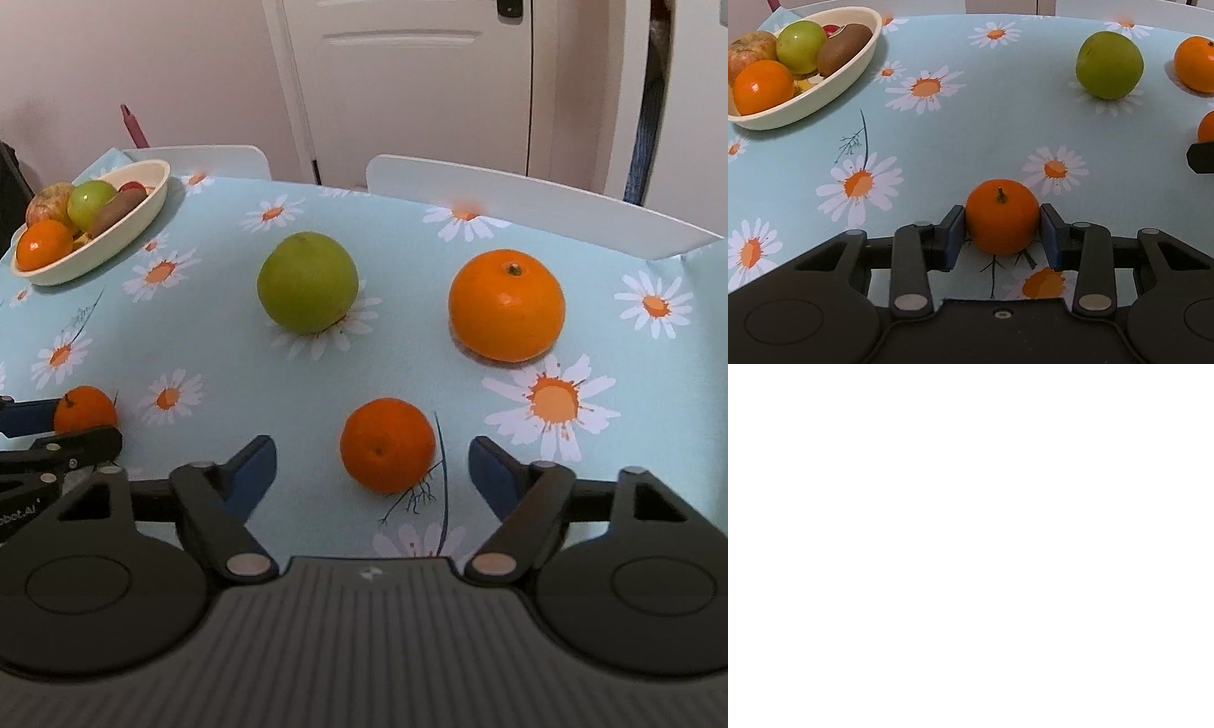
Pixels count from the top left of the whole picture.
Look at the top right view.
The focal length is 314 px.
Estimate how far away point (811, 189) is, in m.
0.19
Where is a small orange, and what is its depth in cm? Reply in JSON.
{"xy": [1002, 216], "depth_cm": 13.5}
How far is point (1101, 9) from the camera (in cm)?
32.2
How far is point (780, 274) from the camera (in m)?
0.06
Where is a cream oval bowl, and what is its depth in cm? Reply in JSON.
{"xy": [848, 78], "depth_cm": 23.8}
